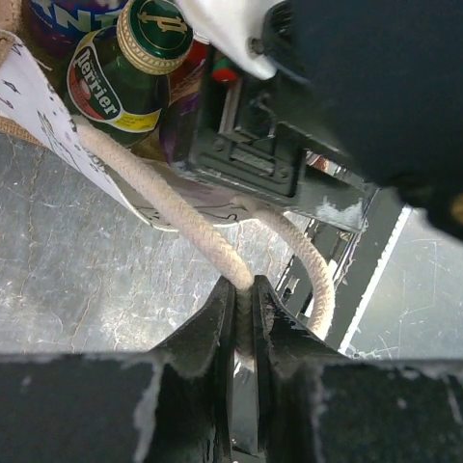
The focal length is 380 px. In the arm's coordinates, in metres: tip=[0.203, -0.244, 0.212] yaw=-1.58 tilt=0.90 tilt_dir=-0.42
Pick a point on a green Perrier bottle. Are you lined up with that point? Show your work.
Green Perrier bottle: pixel (121, 67)
Spot straight below the gripper: (143, 238)
Offset right in the image: about -0.037 m
Offset up in the image: about 0.093 m
Image right, in the arm's axes = (cos(yaw), sin(yaw)) = (cos(-1.58), sin(-1.58)) = (-0.009, -1.000)
Image up, in the arm's axes = (-sin(yaw), cos(yaw)) = (1.000, -0.009)
Move = offset right * image right + offset up * image up = -0.037 * (-0.009, -1.000) + 0.093 * (1.000, -0.009) = (0.093, 0.036) m
New position = tip + move = (0.203, -0.244) + (0.093, 0.036) = (0.296, -0.208) m
Length of the move = sqrt(0.093^2 + 0.036^2) = 0.100 m
Lined up (within 0.02 m)? 0.100 >= 0.02, so no
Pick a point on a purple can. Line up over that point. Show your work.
Purple can: pixel (58, 23)
Spot straight below the gripper: (143, 238)
Offset right in the image: about -0.061 m
Offset up in the image: about 0.140 m
Image right, in the arm's axes = (cos(yaw), sin(yaw)) = (cos(-1.58), sin(-1.58)) = (-0.009, -1.000)
Image up, in the arm's axes = (-sin(yaw), cos(yaw)) = (1.000, -0.009)
Move = offset right * image right + offset up * image up = -0.061 * (-0.009, -1.000) + 0.140 * (1.000, -0.009) = (0.141, 0.060) m
New position = tip + move = (0.203, -0.244) + (0.141, 0.060) = (0.344, -0.184) m
Length of the move = sqrt(0.141^2 + 0.060^2) = 0.153 m
Lined up to begin with (within 0.02 m)? 0.153 >= 0.02, so no
